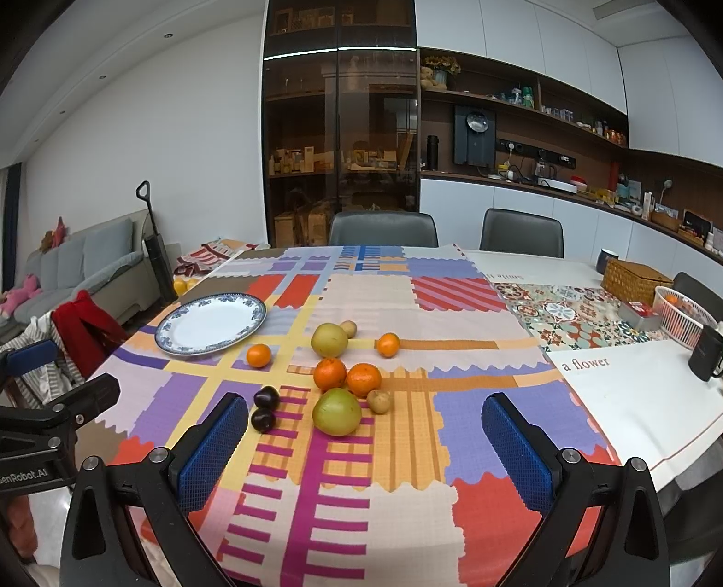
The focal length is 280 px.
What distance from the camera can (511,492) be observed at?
0.186 metres

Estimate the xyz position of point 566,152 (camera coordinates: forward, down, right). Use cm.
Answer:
(146.8, -105.2, 146.1)

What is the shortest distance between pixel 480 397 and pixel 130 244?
2.549 m

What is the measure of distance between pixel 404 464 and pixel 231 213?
198.0 cm

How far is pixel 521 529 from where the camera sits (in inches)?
5.85

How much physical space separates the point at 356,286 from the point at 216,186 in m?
1.668

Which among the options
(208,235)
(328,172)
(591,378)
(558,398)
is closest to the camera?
(558,398)

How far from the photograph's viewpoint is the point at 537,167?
1481mm

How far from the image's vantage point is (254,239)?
1880mm

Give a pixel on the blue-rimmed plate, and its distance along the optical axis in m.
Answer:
[211, 325], 0.463 m

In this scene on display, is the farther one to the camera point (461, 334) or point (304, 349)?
point (461, 334)

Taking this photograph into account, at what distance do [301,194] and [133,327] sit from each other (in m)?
1.726

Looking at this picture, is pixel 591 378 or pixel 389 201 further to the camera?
pixel 389 201

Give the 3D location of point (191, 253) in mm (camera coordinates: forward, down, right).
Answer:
(1609, -273, -1103)

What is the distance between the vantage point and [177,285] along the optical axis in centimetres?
132.8

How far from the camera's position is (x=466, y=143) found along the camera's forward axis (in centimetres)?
149.4

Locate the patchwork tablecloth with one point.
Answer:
(476, 407)

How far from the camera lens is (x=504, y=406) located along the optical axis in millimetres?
88

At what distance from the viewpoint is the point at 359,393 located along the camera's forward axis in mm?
310
